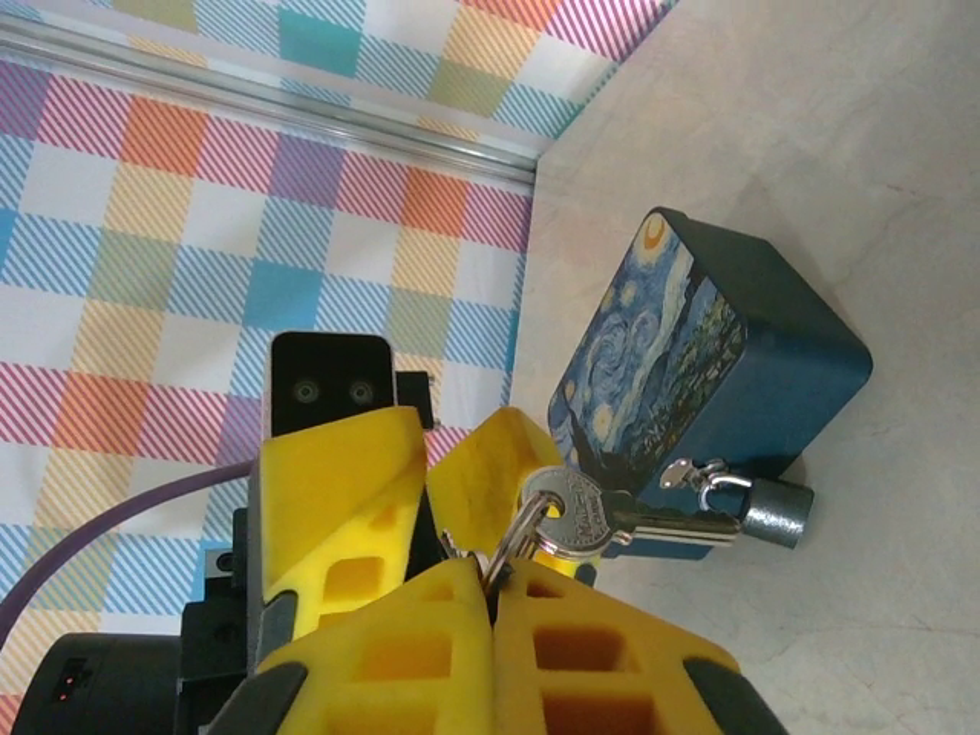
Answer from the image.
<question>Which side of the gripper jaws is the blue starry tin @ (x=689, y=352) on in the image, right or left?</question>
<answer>right</answer>
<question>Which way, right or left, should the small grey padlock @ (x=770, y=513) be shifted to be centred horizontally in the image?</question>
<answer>left</answer>
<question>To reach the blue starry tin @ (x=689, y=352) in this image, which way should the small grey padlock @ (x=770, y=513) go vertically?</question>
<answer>up</answer>
